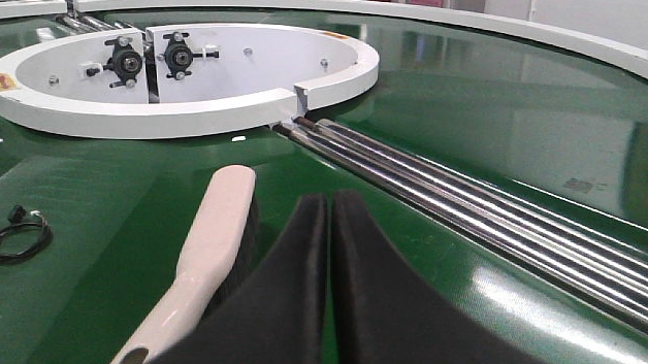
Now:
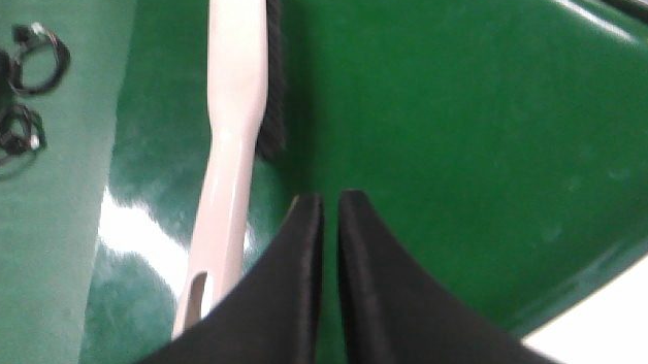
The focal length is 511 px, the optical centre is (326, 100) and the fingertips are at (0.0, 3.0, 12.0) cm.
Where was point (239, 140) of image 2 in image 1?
[201, 278]
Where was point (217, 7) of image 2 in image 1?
[208, 197]
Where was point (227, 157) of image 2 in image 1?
[185, 289]
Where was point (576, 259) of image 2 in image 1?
out of view
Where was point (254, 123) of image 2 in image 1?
[218, 272]
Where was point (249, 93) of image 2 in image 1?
[220, 251]
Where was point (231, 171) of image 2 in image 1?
[187, 296]
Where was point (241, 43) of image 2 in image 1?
[223, 220]
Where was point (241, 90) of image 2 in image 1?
[214, 248]
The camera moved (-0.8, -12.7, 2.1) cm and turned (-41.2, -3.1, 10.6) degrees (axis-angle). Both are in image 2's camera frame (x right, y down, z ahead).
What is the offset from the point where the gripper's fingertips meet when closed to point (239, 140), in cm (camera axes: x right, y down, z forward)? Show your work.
In image 1: (201, 278)
Lens distortion: small
Corrected for the turn = (201, 278) rotated by (41.2, 3.1, -10.6) degrees = (230, -86)
Parallax in y = -86 − 140 = -226 px
Pixels from centre = -86 − 100 = -186 px
Depth = (focal length × move down − pixels from centre × move ahead) / parallax = (511 × (-12.7) − (-186) × 2.1) / (-226) = (-6489.7 − (-390.6)) / (-226) = -6099.1 / (-226) = 27.0 cm
Right of the camera = (x − centre x) × depth / focal length = (239 − 326) × 27.0 / 511 = -4.6 cm
Down from the camera = (y − centre y) × depth / focal length = (140 − 100) × 27.0 / 511 = 2.1 cm
Offset = (right, down, depth) − fingertips = (-4.6, 2.1, 27.0) − (0.0, 3.0, 12.0) = (-4.6, -0.9, 15.0) cm
Between the fingers? no
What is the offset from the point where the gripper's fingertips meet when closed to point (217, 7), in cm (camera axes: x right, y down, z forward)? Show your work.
In image 1: (208, 197)
Lens distortion: small
Corrected for the turn = (208, 197) rotated by (41.2, 3.1, -10.6) degrees = (209, -175)
Parallax in y = -175 − 7 = -182 px
Pixels from centre = -175 − 100 = -275 px
Depth = (focal length × move down − pixels from centre × move ahead) / parallax = (511 × (-12.7) − (-275) × 2.1) / (-182) = (-6489.7 − (-577.5)) / (-182) = -5912.2 / (-182) = 32.5 cm
Right of the camera = (x − centre x) × depth / focal length = (217 − 326) × 32.5 / 511 = -6.9 cm
Down from the camera = (y − centre y) × depth / focal length = (7 − 100) × 32.5 / 511 = -5.9 cm
Offset = (right, down, depth) − fingertips = (-6.9, -5.9, 32.5) − (0.0, 3.0, 12.0) = (-6.9, -8.9, 20.5) cm
Between the fingers? no
